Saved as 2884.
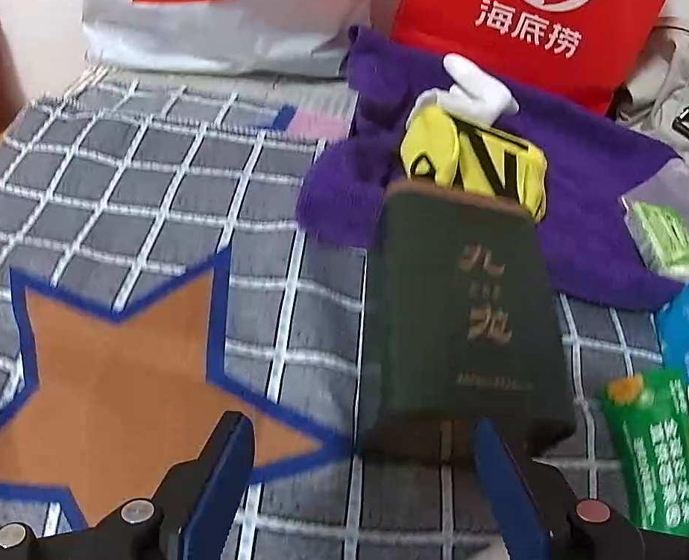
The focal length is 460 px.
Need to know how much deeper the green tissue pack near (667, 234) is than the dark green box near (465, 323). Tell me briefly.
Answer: About 0.121 metres further away.
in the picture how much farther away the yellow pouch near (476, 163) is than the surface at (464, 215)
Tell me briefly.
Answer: By about 0.077 metres.
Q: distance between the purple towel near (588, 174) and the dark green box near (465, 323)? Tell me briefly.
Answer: ~0.279 metres
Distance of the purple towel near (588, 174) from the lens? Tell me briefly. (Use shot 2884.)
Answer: The camera is 0.359 metres from the purple towel near (588, 174).
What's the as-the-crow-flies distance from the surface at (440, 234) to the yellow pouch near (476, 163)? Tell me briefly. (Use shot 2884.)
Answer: They're about 0.113 metres apart.
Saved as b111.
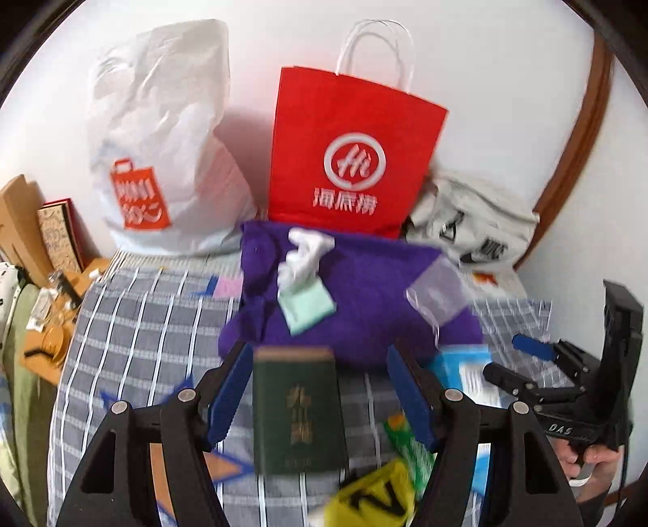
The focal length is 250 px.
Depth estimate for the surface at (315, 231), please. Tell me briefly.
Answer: It's about 0.387 metres away.
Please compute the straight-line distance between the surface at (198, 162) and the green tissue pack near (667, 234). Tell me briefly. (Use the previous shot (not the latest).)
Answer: About 0.345 metres apart.
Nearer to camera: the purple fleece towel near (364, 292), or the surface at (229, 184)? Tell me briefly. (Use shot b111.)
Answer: That's the surface at (229, 184).
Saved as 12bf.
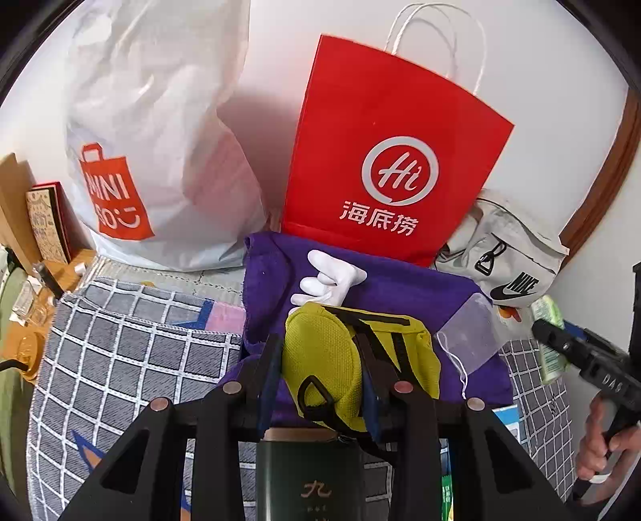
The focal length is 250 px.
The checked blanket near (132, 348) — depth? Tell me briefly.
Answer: Maybe 0.199 metres.
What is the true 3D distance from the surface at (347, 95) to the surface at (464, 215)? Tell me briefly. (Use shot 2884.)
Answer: roughly 0.208 metres
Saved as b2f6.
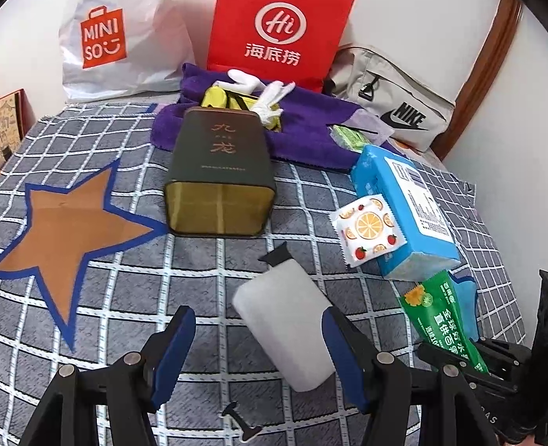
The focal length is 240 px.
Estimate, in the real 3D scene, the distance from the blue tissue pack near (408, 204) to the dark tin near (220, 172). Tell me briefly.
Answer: Best guess: 0.182 metres.
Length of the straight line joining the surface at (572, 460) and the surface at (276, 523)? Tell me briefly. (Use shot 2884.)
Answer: Looks like 0.152 metres.
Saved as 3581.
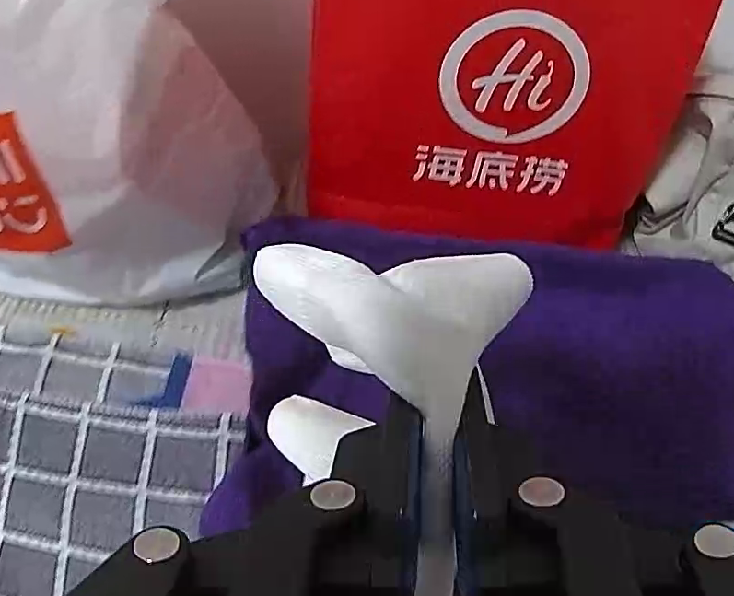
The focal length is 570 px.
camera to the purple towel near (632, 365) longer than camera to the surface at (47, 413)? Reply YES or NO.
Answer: YES
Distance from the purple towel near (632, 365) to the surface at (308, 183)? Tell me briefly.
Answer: 0.248 metres
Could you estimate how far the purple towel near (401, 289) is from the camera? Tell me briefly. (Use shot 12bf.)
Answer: The depth is 0.334 metres.
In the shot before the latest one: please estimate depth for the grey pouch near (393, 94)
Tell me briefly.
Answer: About 0.411 metres from the camera.
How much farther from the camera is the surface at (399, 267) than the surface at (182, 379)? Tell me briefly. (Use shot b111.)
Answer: Around 0.175 metres deeper.
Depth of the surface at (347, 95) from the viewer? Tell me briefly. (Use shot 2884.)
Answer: The surface at (347, 95) sits about 0.364 metres away.
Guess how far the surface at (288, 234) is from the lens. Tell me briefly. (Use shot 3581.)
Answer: 0.348 metres from the camera.
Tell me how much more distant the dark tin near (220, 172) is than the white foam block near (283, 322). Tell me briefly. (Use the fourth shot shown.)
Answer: Something like 0.022 metres.
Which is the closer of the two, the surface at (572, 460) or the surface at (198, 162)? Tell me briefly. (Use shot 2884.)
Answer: The nearer one is the surface at (572, 460).
